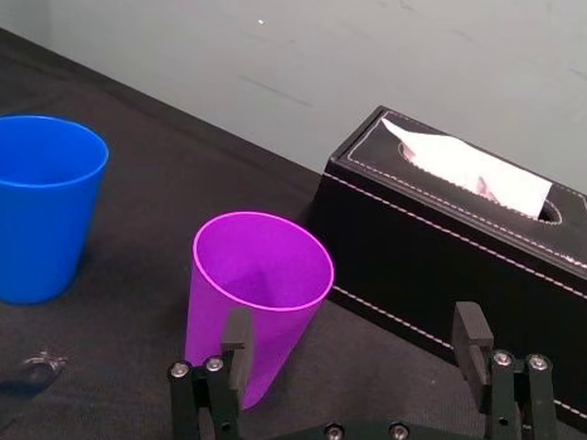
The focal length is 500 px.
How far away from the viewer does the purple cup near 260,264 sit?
10.1 in.
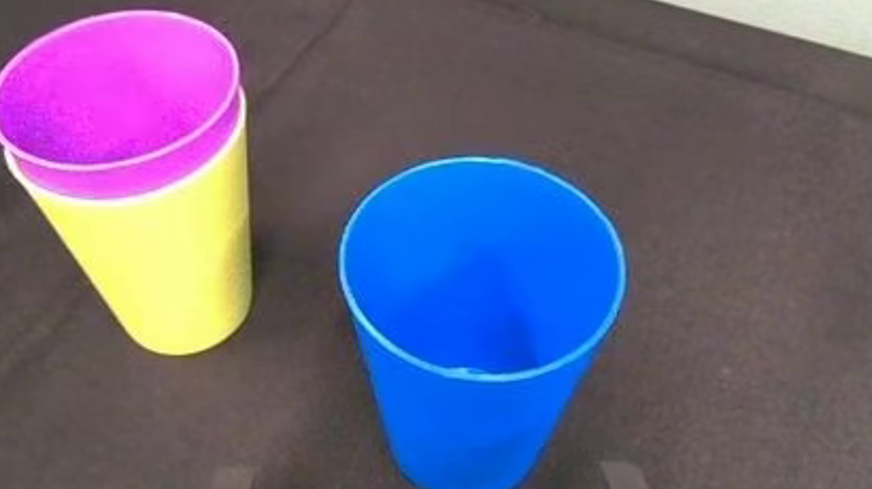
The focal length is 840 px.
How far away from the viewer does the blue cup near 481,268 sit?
9.1 in.
